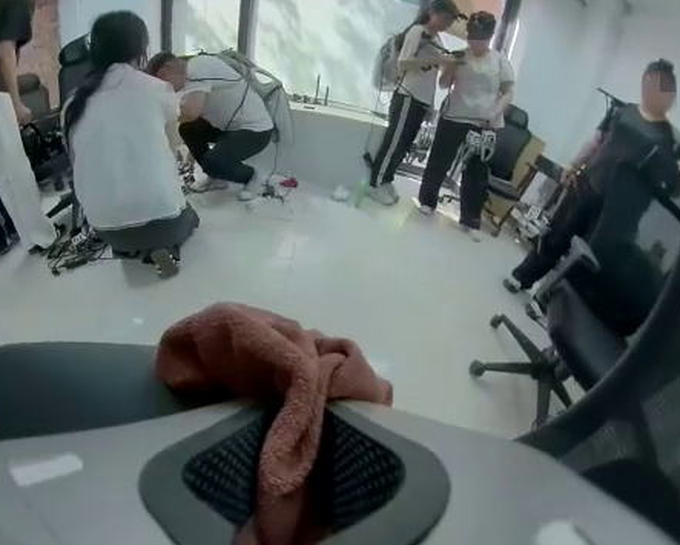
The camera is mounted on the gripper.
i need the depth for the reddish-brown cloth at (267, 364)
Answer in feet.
0.3 feet.

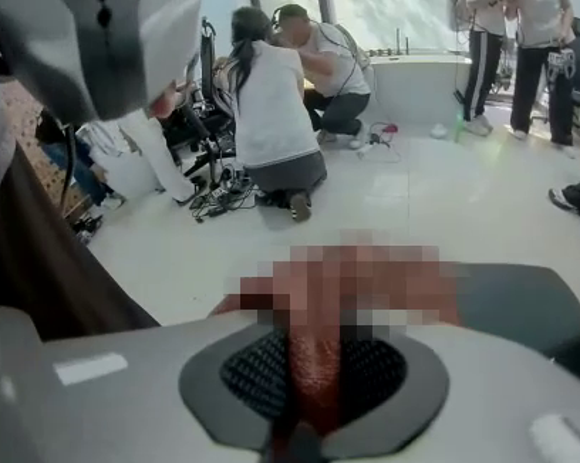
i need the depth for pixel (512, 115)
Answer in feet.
3.4 feet.

